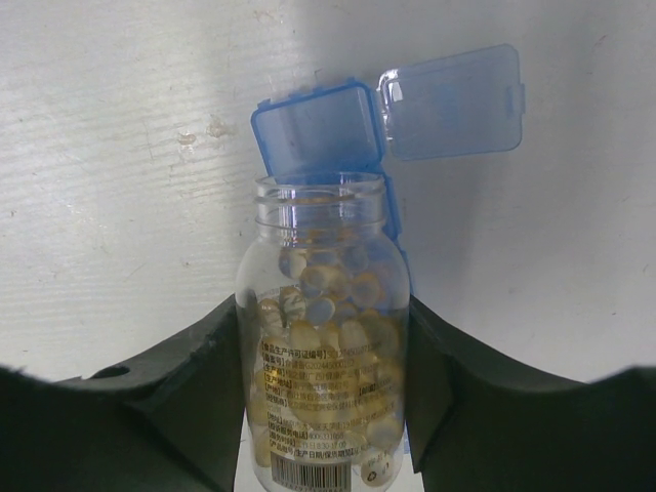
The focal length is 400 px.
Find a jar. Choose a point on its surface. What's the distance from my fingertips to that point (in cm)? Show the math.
Where the fingertips would meet: at (325, 296), depth ~ 14.9 cm
Jar: at (324, 284), depth ~ 10.0 cm
Forward = object depth - fingertip depth = 10.0 - 14.9 = -4.9 cm
Right of the fingertips ~ 0.0 cm
Down from the fingertips ~ -0.9 cm
Distance = sqrt(forward**2 + right**2 + down**2) = sqrt((-4.9)**2 + 0.0**2 + (-0.9)**2) = 5.0 cm
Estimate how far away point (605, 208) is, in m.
0.16
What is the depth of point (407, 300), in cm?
11.7
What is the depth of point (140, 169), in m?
0.16
